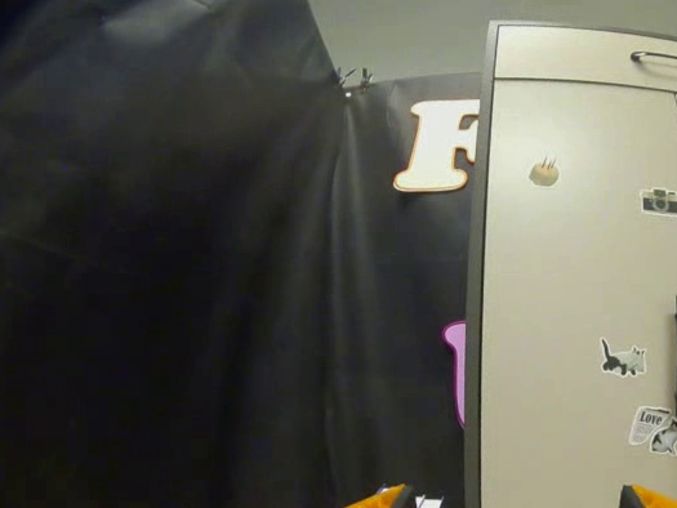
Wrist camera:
how far away is the point at (421, 178) from the camera in this shot
Round it.
Answer: 38 inches.
If you measured straight from the point at (439, 460) to the point at (619, 227) with a ruler, what would you get? Round it.
Answer: 28 inches.
What is the depth value of the point at (446, 154)? Round it.
Answer: 38 inches.
Measured from the camera, is the point at (450, 464) farther than the point at (619, 227)? (Y/N)
Answer: Y.
Does the point at (614, 217) lie farther from the camera than the point at (439, 460)? (Y/N)
Answer: N.
Please tell me the depth of the point at (529, 391) as seen from the camera. Round it.
Answer: 14 inches.
How far from the point at (450, 464) is the point at (421, 178)? Round it.
Answer: 30 inches.
